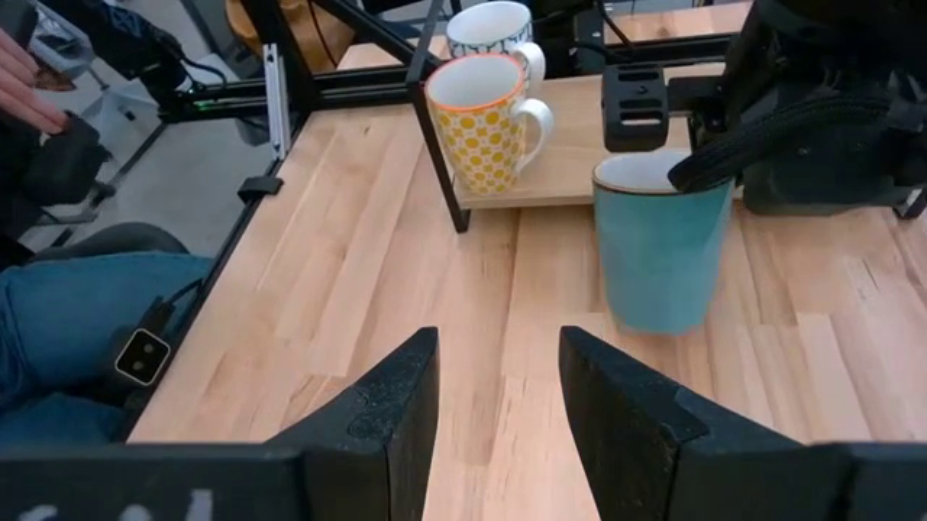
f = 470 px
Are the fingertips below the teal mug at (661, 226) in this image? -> yes
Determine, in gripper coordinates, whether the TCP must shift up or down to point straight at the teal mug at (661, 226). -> down
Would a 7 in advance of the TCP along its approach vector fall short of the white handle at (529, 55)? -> yes
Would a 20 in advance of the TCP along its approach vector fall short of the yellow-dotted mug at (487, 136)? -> no
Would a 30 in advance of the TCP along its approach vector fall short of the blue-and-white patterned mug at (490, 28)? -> no
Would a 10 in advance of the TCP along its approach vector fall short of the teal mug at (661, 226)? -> no
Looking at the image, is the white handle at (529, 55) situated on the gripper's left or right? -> right
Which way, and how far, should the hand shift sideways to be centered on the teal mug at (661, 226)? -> right by 111 mm
